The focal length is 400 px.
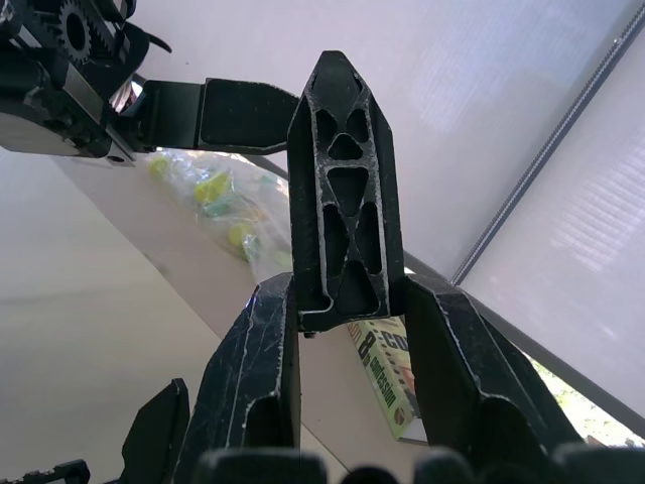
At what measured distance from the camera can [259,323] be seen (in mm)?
72

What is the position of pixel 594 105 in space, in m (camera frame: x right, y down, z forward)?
(0.482, -0.249, 0.704)

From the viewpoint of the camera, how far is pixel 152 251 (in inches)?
17.52

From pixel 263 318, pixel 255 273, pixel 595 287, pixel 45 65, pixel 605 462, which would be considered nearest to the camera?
pixel 605 462

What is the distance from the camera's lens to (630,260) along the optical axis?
66.7cm

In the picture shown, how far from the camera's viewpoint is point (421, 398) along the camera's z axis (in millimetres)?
81

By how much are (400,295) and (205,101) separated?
0.366 feet

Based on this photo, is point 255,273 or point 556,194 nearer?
point 255,273

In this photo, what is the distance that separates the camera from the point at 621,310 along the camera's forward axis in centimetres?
65.9

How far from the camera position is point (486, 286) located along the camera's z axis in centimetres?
77.3

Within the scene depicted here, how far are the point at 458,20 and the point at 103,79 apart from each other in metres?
0.82

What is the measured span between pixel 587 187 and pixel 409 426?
1.935ft

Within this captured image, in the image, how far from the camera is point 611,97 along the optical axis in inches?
27.38

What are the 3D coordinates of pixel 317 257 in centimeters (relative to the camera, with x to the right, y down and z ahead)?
(-0.2, 0.3, 9.5)

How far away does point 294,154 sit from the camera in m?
0.10

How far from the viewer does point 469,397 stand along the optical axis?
61 mm

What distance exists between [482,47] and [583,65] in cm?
18.0

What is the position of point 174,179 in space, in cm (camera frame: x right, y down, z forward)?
(-23.3, -9.8, 60.8)

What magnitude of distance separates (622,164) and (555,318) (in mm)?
292

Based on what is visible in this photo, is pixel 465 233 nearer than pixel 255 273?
No

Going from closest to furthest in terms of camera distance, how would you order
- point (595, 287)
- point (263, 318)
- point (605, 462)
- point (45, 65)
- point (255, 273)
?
1. point (605, 462)
2. point (263, 318)
3. point (45, 65)
4. point (255, 273)
5. point (595, 287)

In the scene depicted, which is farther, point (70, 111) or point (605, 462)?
point (70, 111)

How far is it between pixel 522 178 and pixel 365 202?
766 millimetres
